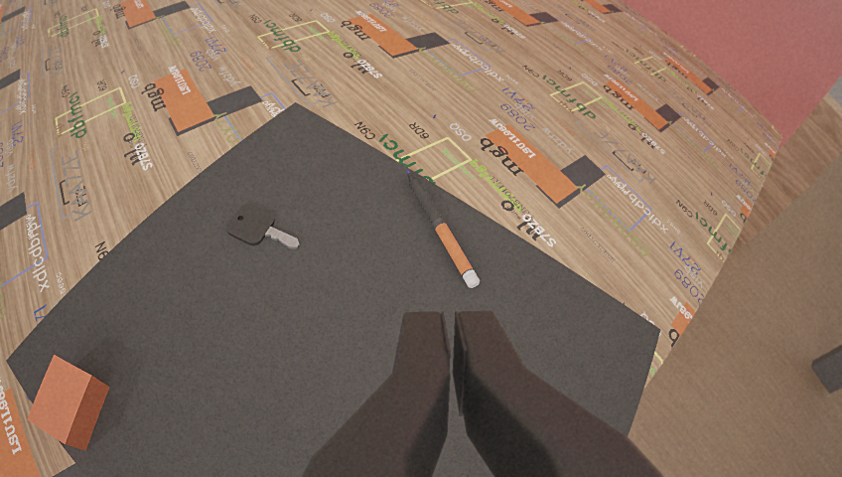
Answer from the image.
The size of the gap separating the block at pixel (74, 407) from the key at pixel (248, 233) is 116 mm.
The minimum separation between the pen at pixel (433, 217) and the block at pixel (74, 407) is 214 mm.
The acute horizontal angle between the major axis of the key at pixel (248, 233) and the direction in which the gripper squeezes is 21 degrees.
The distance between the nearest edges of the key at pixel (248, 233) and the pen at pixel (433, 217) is 84 mm.
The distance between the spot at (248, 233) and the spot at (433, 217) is 116 mm.
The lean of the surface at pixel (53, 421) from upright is 90 degrees.
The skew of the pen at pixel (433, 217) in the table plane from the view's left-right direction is 63 degrees.
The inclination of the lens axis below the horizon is 54 degrees.
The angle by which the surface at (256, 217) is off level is 0 degrees.
